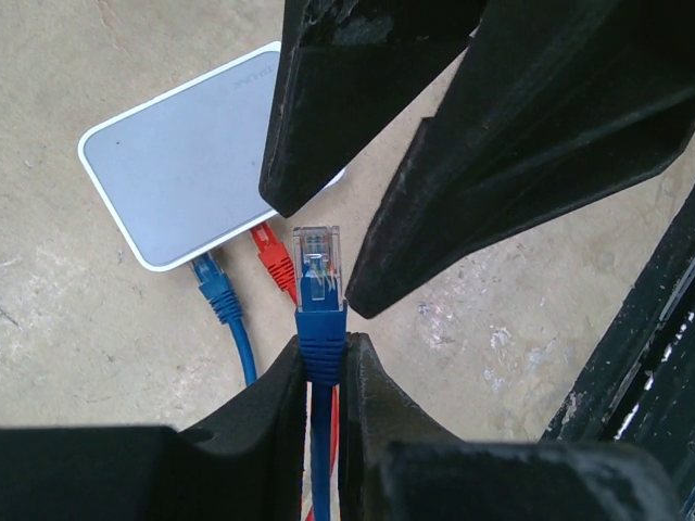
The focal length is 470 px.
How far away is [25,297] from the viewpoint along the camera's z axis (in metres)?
0.219

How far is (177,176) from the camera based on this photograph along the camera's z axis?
207 mm

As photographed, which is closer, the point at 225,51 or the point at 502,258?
the point at 225,51

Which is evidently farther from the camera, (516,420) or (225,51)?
(516,420)

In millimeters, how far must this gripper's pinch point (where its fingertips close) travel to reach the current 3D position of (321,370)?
26

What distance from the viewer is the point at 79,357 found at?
223mm

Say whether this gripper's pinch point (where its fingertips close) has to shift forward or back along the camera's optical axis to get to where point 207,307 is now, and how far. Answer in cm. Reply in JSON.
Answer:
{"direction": "forward", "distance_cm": 8.2}

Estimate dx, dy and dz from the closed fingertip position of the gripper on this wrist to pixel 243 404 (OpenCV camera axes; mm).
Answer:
(-16, 3, -56)

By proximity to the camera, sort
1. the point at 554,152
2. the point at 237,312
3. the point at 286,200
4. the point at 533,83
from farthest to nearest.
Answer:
the point at 237,312 > the point at 286,200 > the point at 554,152 > the point at 533,83

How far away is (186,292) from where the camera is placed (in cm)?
22.9

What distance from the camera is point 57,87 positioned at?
221 mm

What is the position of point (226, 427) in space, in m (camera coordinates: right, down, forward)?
(-0.020, 0.028, 0.078)

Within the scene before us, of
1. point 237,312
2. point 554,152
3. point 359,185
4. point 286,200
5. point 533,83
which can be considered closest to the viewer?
point 533,83

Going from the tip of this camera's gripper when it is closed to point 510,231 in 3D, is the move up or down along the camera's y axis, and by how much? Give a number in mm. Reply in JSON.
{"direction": "up", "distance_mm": 32}

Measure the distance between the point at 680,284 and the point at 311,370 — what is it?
0.826 feet

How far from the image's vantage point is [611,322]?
0.857 ft

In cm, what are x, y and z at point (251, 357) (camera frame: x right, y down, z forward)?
(-4.6, 4.6, 22.3)

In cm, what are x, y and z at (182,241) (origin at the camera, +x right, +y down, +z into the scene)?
(-7.2, -0.8, 20.7)

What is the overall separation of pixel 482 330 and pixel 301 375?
6.33 inches

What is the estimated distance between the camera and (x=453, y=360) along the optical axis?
248 millimetres

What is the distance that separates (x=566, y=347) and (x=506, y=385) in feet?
0.134

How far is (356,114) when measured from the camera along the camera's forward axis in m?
0.122

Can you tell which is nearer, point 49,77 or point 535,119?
point 535,119

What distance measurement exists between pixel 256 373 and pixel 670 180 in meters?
0.255

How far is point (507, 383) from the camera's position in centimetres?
25.2

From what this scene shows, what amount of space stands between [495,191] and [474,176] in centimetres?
1.2

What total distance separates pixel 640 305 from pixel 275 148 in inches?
9.64
